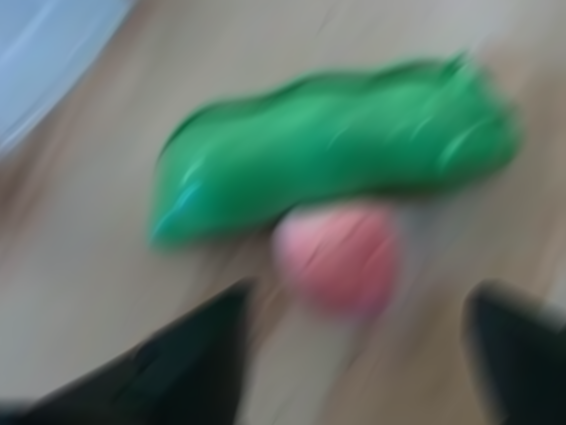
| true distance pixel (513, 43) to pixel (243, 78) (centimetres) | 9 |
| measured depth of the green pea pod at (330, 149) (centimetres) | 12 |
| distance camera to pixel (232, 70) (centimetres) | 15 |
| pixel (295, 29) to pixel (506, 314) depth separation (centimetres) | 7 |
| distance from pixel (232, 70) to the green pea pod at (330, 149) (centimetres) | 5 |
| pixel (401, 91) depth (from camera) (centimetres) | 12 |
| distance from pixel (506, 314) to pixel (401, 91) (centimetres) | 6 |
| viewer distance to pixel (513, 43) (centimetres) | 16 |
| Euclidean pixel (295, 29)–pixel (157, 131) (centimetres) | 5 |
